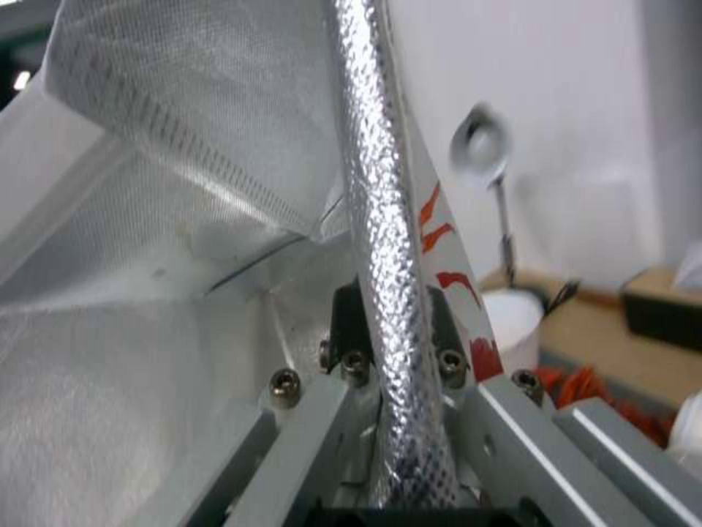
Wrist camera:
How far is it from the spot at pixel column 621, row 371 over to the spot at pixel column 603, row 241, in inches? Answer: 9.7 inches
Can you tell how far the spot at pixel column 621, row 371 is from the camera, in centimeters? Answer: 62.9 centimeters
